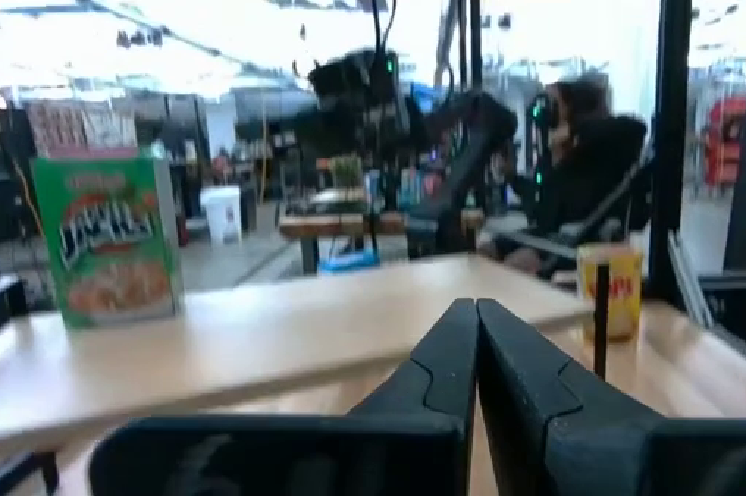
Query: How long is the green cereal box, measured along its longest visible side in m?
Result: Around 0.118 m
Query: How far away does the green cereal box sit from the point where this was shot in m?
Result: Around 0.332 m
